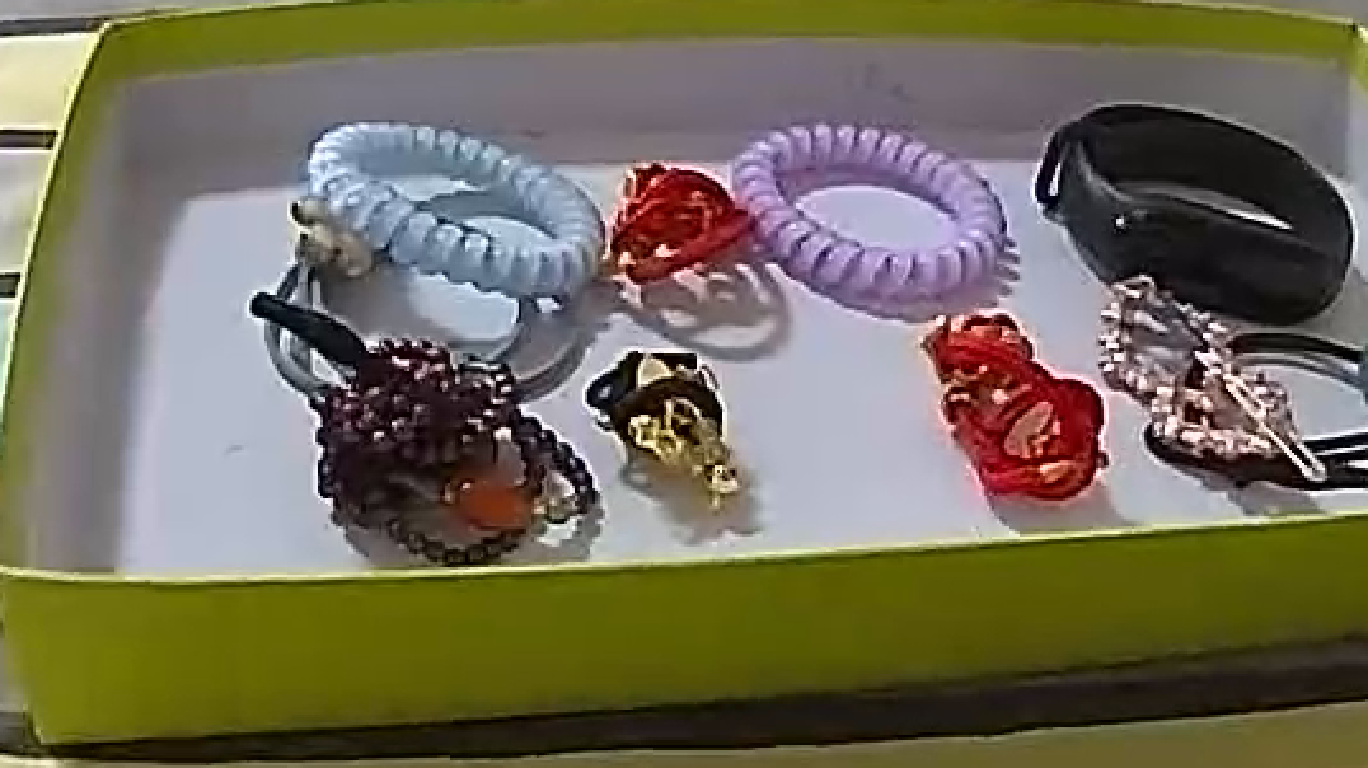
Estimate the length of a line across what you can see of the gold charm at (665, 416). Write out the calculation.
Physical size ≈ 2.8 cm
Opposite edges: (627, 355), (724, 507)
Size in pixels = √((724 − 627)² + (507 − 355)²) = 180 px
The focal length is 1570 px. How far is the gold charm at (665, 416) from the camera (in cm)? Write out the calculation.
Depth = focal length × physical size / size in pixels = 1570 × 2.8 / 180 = 24.4 cm
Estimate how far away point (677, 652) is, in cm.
20.7
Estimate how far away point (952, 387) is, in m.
0.253
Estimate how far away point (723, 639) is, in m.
0.206
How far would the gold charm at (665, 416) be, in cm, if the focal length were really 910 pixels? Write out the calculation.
Depth = focal length × physical size / size in pixels = 910 × 2.8 / 180 = 14.2 cm
